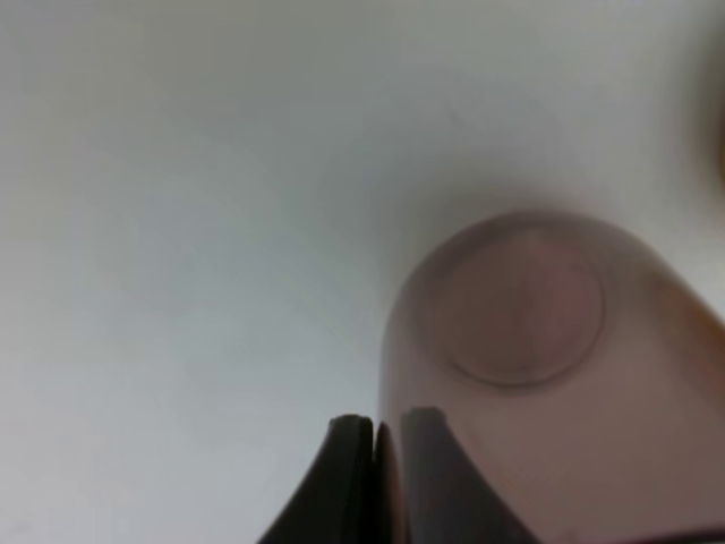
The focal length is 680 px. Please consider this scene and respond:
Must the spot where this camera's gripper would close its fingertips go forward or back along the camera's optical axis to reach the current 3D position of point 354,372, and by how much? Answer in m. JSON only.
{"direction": "forward", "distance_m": 0.040}

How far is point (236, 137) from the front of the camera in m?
0.132

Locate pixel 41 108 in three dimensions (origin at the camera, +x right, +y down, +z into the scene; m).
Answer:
(-0.060, -0.031, 0.127)

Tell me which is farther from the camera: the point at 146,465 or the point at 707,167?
the point at 146,465

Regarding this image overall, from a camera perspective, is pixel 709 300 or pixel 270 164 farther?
pixel 709 300

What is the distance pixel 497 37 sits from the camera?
127 mm

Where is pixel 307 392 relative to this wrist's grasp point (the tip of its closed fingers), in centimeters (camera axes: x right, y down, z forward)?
(-1.8, -0.2, 4.3)

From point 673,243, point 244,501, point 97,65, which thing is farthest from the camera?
point 244,501

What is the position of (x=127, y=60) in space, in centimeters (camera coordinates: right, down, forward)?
(-4.3, -3.8, 12.4)

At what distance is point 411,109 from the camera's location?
0.133 meters

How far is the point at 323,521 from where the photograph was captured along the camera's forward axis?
0.086m

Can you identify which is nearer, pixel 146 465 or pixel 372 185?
pixel 372 185

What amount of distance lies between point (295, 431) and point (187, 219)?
0.204 feet

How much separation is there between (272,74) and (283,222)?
30mm

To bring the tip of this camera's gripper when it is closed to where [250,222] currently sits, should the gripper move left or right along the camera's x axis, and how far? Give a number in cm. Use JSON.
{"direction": "left", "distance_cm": 2.8}

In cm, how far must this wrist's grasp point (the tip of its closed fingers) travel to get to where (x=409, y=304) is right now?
3.9

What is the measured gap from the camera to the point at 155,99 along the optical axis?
0.419 feet

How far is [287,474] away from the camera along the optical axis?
179 millimetres

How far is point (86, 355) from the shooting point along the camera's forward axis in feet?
0.510

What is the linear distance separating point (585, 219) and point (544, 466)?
5.7 cm

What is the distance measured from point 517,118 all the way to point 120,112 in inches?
2.97

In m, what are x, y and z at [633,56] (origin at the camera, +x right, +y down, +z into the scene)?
(0.050, -0.041, 0.131)

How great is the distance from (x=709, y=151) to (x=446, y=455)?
8.8 cm

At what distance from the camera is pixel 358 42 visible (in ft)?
0.411

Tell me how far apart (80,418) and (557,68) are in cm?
13.2

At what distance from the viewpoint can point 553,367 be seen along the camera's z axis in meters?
0.165

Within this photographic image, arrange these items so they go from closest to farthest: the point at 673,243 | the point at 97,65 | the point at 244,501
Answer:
the point at 97,65 → the point at 673,243 → the point at 244,501
